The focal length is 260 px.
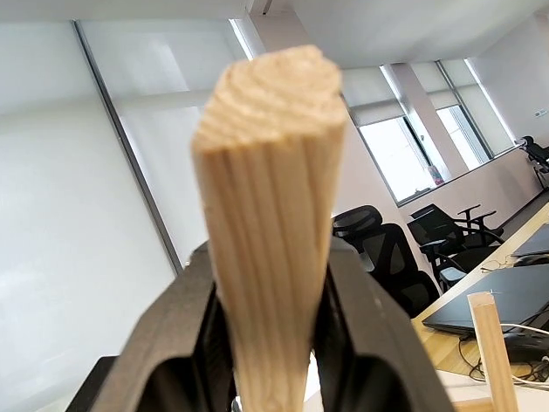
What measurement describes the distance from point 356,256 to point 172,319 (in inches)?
1.96

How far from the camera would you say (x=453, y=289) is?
86.2cm

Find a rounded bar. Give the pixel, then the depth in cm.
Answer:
[269,169], 5.1 cm

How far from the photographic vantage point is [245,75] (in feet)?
0.205

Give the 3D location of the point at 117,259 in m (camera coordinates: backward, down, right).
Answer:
(-1.431, 0.294, -0.856)

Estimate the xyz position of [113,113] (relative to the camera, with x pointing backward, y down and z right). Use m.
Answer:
(-1.669, -0.570, -0.990)

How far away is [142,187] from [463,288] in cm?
163.8

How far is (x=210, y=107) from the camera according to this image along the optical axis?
0.057 metres

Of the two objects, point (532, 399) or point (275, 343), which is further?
point (532, 399)

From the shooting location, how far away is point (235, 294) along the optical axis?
2.48 inches

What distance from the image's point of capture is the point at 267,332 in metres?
0.067

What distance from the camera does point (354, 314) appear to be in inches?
2.33

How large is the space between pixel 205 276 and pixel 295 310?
0.98 inches

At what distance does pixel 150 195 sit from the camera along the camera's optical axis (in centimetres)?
160.7

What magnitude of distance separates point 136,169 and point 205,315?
1.783 m

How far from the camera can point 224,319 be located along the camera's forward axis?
6.6 cm

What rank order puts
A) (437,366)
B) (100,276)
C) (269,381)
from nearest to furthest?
1. (269,381)
2. (437,366)
3. (100,276)

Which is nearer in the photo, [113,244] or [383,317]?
[383,317]
